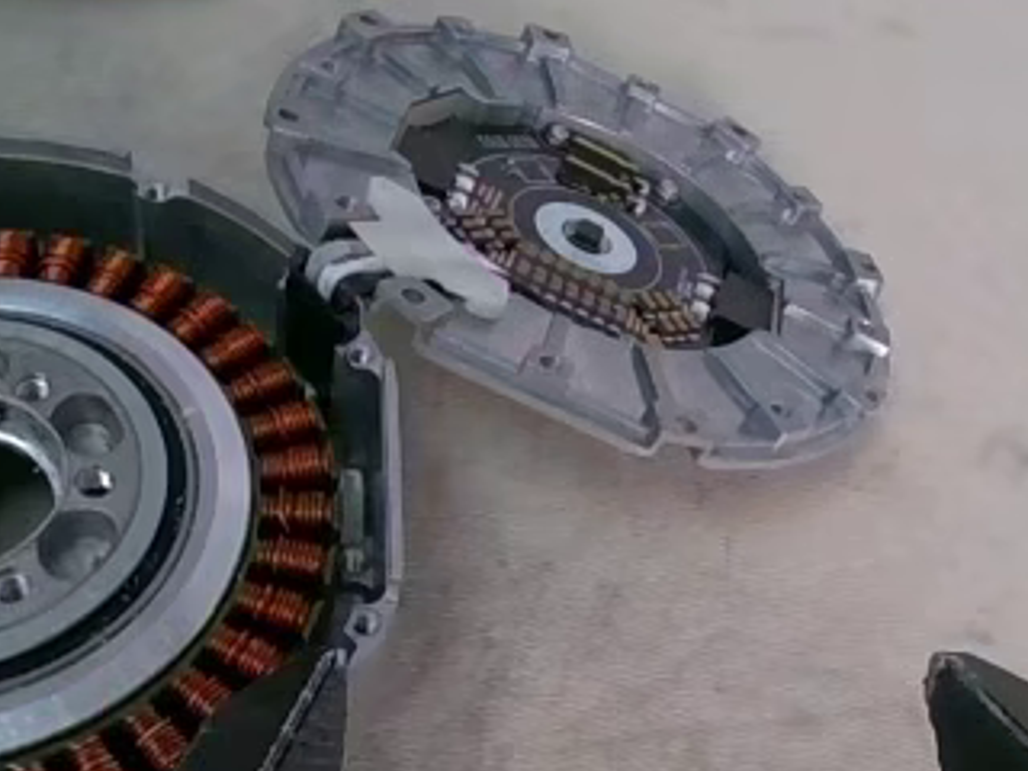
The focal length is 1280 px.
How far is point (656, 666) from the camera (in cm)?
15.2
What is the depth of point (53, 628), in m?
0.115
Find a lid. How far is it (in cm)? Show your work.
Pixel: (589, 245)
Opposite edges: (277, 85), (881, 392)
Size in the image = √((881 − 277)² + (392 − 85)²) = 678 px
Real size ≈ 8.8 cm
Depth = focal length × real size / size in the image = 1280 × 8.8 / 678 = 16.6 cm
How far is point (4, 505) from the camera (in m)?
0.136
